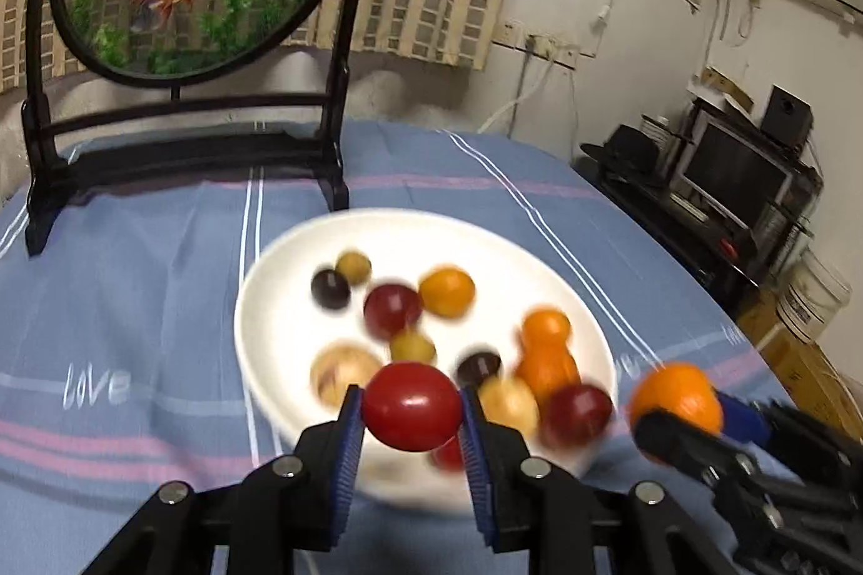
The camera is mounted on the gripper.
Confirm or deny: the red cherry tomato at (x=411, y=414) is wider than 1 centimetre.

Yep.

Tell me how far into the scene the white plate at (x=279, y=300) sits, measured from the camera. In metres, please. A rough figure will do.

0.24

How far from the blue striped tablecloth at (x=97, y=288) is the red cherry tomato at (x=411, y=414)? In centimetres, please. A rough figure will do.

28

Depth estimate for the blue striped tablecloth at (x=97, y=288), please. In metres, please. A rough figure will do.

0.23

